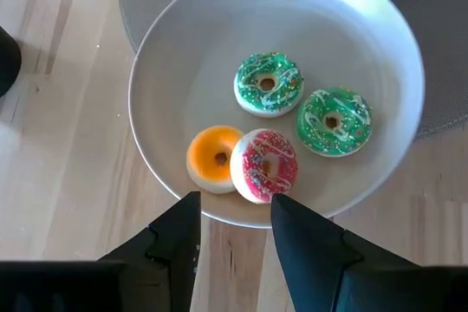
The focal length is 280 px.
Query: Relative to the TCP, is the pink donut @ (265, 165) off to the right?
Result: Yes
Query: Looking at this photo, what's the depth of the pink donut @ (265, 165), in mm? No need to be exact. Spell it out.
Result: One hundred seventy-three millimetres
Query: distance camera the orange donut @ (216, 159)
Report lengths in mm. No need to be exact. Spell it out.
Result: One hundred ninety-three millimetres
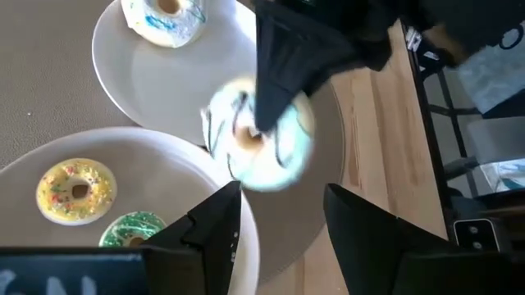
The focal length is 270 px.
Query: Relative to the TCP, is the yellow donut @ (75, 190) off to the right?
Result: No
Query: Looking at this photo, what's the depth of the yellow donut @ (75, 190), in mm? No need to be exact. Spell it out.
Result: One hundred ninety millimetres
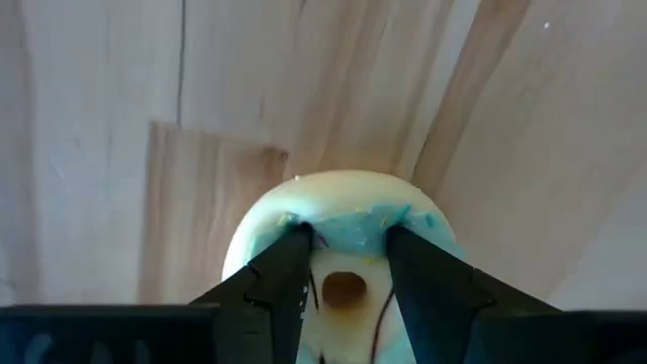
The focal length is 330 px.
Query: Looking at this photo, what's the depth of the teal-green iced donut @ (344, 203), in mm? No need to be exact. Spell it out.
Result: Ninety-four millimetres
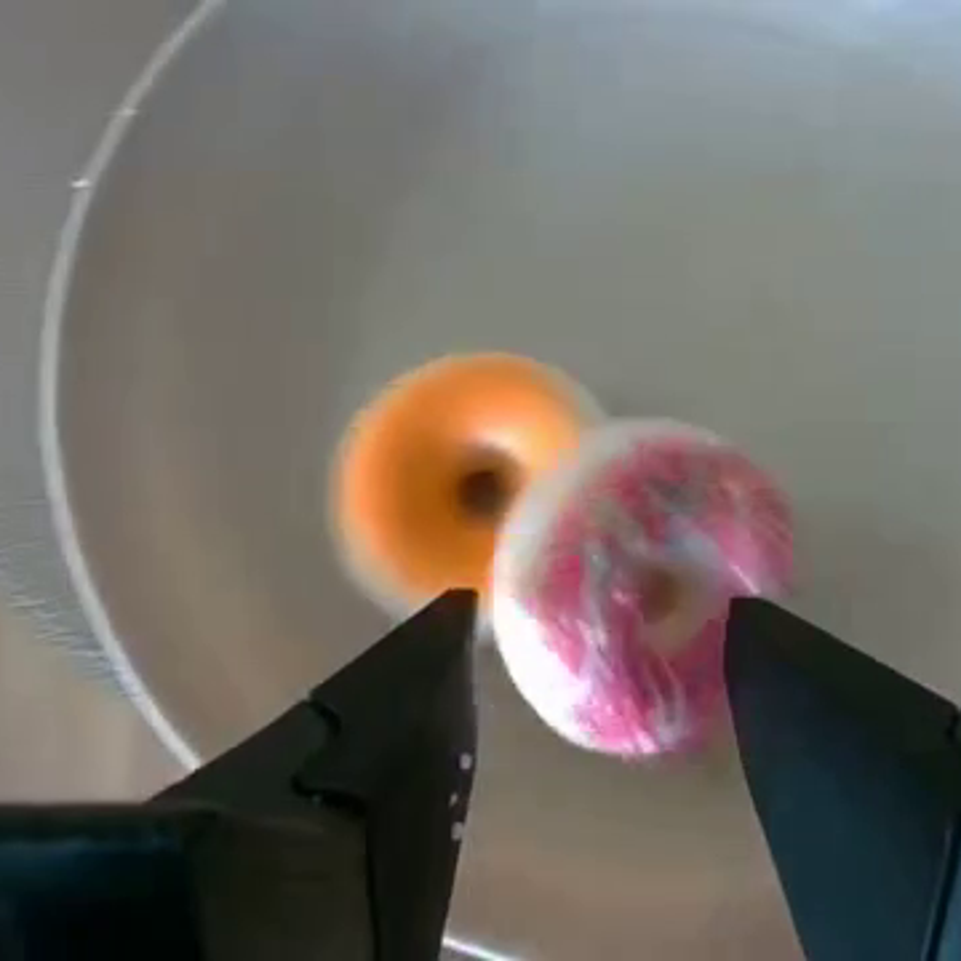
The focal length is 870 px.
Query: Looking at this photo, what's the depth of the pink-and-white donut @ (647, 580), in mm? No need to be exact. Spell it out.
Result: One hundred fifteen millimetres
